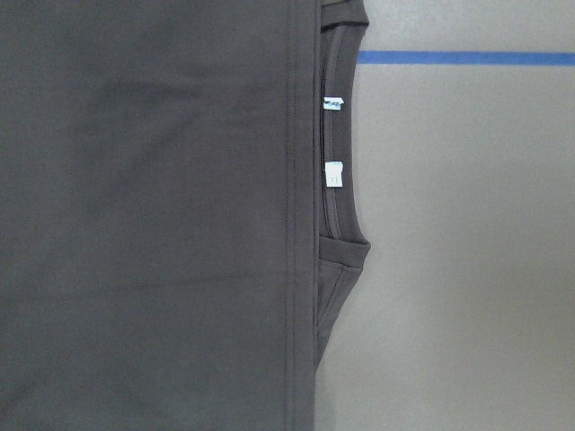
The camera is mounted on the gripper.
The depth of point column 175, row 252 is 31.6cm.
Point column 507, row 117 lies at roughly 31.5cm from the camera.
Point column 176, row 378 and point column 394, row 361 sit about 16.6cm from each other.
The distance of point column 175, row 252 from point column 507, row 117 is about 27.2cm.
